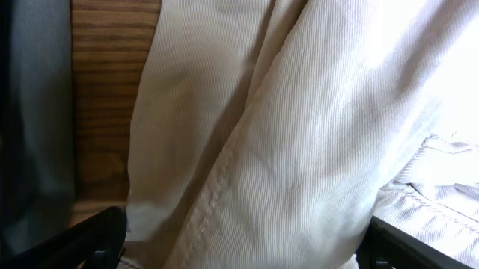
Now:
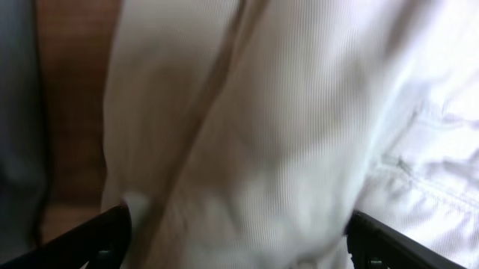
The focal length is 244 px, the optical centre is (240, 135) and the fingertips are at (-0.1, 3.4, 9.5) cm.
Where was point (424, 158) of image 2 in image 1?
[434, 180]
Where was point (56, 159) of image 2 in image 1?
[84, 174]
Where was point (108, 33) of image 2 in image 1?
[135, 58]
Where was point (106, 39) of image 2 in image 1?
[134, 65]
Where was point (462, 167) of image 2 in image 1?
[473, 193]
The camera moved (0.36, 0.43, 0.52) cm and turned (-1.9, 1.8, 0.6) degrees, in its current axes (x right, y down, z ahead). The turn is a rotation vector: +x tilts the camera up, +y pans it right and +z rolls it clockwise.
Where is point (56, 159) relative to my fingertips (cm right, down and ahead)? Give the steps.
Same point in image 1: (84, 174)
Lens distortion: small
With the camera's turn undone = (84, 174) rotated by (1.9, -1.8, -0.6) degrees = (74, 168)
Shift in x = 74 - 56 = 18 px
Pixels from centre = 74 - 240 = -166 px
Depth = (focal length × move right - pixels from centre × move ahead) / shift = (244 × 0.36 - (-166) × 0.52) / 18 = (87.84 - (-86.32)) / 18 = 174.16 / 18 = 9.7 cm
Right of the camera = (x - centre x) × depth / focal length = (56 - 240) × 9.7 / 244 = -7.3 cm
Down from the camera = (y - centre y) × depth / focal length = (159 - 135) × 9.7 / 244 = 1.0 cm
From the fingertips = (right, down, depth) - fingertips = (-7.3, 1.0, 9.7) - (-0.1, 3.4, 9.5) = (-7.2, -2.4, 0.2) cm
If I closed now, would that point be between the fingertips? no
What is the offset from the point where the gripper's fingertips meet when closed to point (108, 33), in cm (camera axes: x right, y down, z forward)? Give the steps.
Same point in image 1: (135, 58)
Lens distortion: small
With the camera's turn undone = (135, 58) rotated by (1.9, -1.8, -0.6) degrees = (124, 49)
Shift in x = 124 - 108 = 16 px
Pixels from centre = 124 - 240 = -116 px
Depth = (focal length × move right - pixels from centre × move ahead) / shift = (244 × 0.36 - (-116) × 0.52) / 16 = (87.84 - (-60.32)) / 16 = 148.16 / 16 = 9.3 cm
Right of the camera = (x - centre x) × depth / focal length = (108 - 240) × 9.3 / 244 = -5.0 cm
Down from the camera = (y - centre y) × depth / focal length = (33 - 135) × 9.3 / 244 = -3.9 cm
From the fingertips = (right, down, depth) - fingertips = (-5.0, -3.9, 9.3) - (-0.1, 3.4, 9.5) = (-4.9, -7.3, -0.2) cm
If I closed now, would that point be between the fingertips? no
